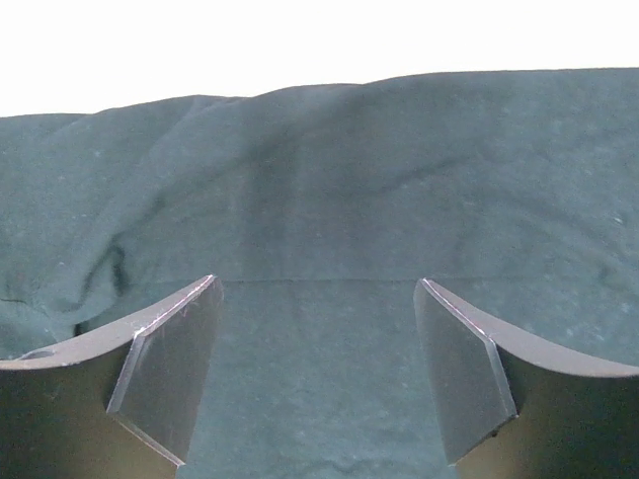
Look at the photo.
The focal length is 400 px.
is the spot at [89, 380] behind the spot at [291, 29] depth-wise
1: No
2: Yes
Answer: 1
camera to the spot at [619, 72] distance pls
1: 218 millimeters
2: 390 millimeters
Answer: 1
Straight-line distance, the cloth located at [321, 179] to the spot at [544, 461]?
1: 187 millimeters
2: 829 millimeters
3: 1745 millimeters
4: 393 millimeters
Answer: 1
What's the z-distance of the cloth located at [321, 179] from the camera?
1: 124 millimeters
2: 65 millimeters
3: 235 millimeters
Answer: 3
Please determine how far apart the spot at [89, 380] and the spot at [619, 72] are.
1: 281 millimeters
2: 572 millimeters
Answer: 1
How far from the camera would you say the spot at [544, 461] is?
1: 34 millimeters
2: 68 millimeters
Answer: 2
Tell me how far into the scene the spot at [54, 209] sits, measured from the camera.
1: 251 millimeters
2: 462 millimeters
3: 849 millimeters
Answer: 1
